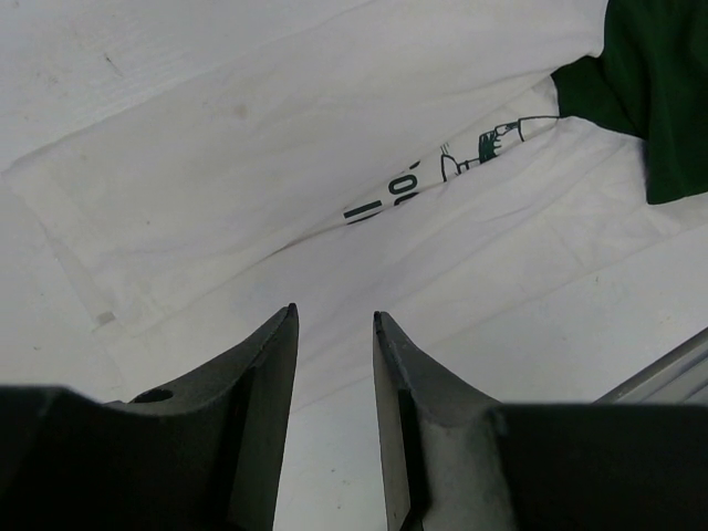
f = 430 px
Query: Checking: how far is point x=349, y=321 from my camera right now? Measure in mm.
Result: Approx. 340 mm
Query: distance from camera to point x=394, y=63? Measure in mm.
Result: Approx. 307 mm
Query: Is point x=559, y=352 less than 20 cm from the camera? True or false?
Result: False
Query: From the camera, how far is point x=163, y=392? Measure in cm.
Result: Approx. 7.6 cm
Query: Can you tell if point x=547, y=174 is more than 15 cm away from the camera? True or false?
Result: True
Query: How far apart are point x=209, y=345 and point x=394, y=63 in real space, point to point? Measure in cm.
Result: Approx. 24.5 cm
